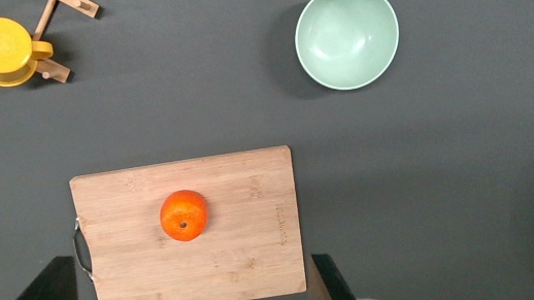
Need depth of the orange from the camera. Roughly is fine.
The orange is at a depth of 22 inches.
